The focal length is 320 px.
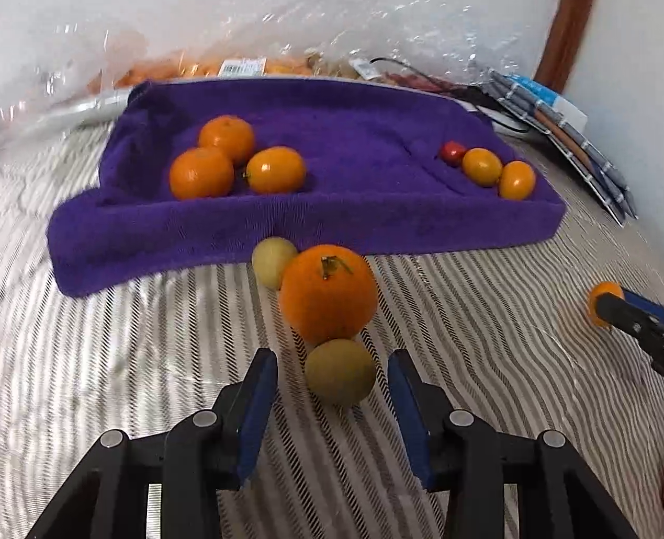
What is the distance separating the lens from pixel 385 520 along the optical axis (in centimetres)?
9.4

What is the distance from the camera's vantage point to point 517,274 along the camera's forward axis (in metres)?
0.200

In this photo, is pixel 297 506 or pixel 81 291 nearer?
pixel 297 506

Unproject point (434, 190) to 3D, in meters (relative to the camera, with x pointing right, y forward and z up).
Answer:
(0.079, 0.236, 0.061)

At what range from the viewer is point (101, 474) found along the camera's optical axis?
0.163 ft

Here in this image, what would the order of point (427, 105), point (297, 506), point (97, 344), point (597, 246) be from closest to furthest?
point (297, 506) → point (97, 344) → point (597, 246) → point (427, 105)

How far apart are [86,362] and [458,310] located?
195 mm

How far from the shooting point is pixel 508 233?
0.667ft

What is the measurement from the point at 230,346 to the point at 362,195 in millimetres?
97

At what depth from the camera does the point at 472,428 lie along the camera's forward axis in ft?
0.229

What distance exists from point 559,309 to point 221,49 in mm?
461

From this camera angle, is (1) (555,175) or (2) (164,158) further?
(1) (555,175)

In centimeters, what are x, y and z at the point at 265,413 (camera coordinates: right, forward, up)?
(-2.1, 9.2, -4.5)

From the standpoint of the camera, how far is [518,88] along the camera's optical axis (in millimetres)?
344

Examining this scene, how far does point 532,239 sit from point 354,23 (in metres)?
0.375

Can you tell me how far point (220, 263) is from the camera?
0.161m

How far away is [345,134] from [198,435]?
268 millimetres

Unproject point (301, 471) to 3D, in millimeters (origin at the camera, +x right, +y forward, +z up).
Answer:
(-12, 104, -76)

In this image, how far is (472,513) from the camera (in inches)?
1.75

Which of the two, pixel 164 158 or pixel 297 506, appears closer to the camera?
pixel 297 506

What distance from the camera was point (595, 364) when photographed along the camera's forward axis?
0.510 feet

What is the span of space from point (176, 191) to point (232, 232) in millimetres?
54

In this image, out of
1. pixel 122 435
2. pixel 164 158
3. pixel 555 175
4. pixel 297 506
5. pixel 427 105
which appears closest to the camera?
pixel 122 435
